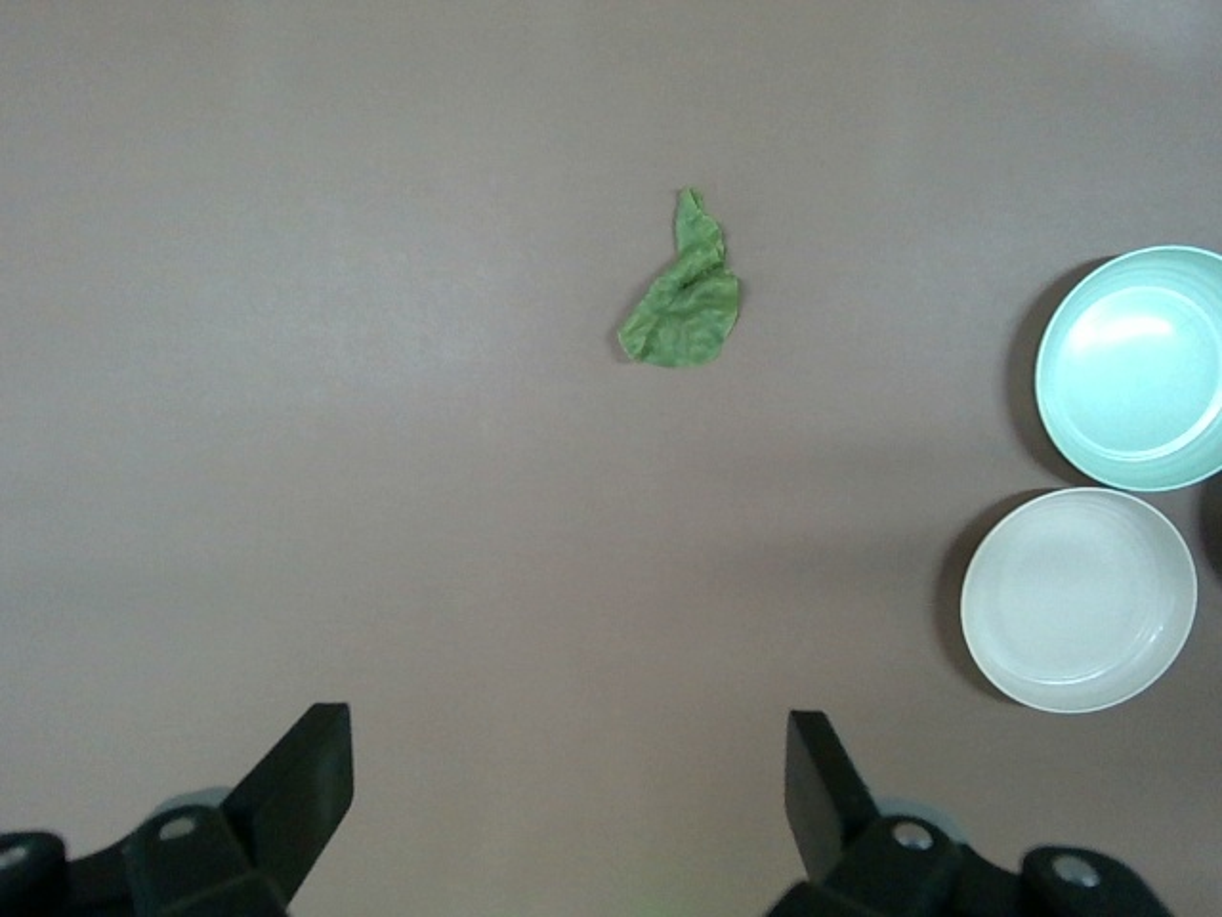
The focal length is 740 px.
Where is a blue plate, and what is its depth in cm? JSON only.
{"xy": [1131, 348], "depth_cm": 61.0}
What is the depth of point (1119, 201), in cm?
60.3
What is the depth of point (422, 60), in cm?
59.8
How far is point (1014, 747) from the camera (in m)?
0.667
